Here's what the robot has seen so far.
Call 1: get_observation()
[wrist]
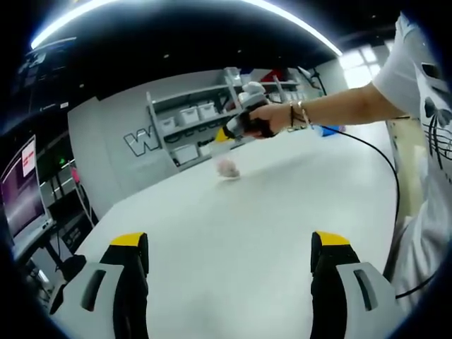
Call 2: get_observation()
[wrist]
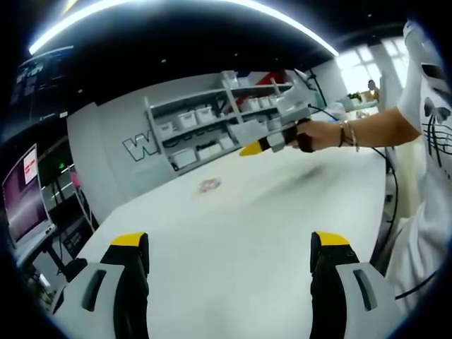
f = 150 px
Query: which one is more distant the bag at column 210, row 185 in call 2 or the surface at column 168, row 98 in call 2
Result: The surface at column 168, row 98 in call 2.
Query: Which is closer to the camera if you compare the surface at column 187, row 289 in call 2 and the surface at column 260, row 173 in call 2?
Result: The surface at column 187, row 289 in call 2.
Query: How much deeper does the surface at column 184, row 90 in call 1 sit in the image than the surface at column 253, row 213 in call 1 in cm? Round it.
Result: 259cm.
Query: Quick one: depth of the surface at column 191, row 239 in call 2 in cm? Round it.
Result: 24cm.
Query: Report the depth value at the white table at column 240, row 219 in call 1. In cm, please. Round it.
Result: 23cm.
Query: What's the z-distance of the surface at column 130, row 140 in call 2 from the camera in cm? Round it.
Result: 232cm.
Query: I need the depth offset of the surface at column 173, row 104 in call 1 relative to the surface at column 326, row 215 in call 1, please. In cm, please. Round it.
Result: 218cm.
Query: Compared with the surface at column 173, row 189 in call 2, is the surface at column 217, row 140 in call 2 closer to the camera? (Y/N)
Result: N.
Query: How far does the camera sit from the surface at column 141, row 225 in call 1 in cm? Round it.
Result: 34cm.
